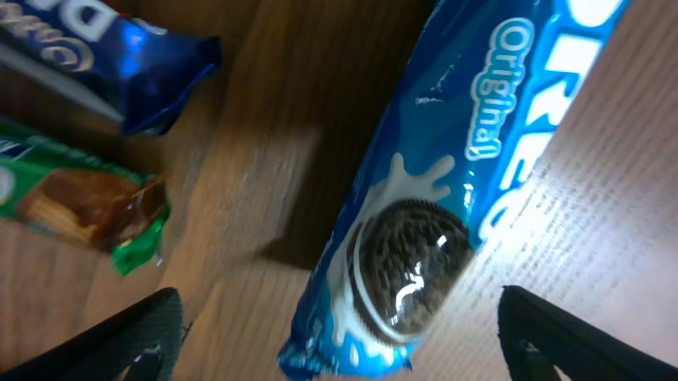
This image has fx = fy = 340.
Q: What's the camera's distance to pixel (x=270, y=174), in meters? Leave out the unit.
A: 0.126
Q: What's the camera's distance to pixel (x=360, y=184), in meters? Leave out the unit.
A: 0.102
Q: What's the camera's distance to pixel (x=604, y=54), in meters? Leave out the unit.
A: 0.115
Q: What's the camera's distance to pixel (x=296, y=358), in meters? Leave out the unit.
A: 0.113
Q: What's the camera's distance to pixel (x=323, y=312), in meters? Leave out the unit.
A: 0.105
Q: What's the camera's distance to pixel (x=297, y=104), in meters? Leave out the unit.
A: 0.117
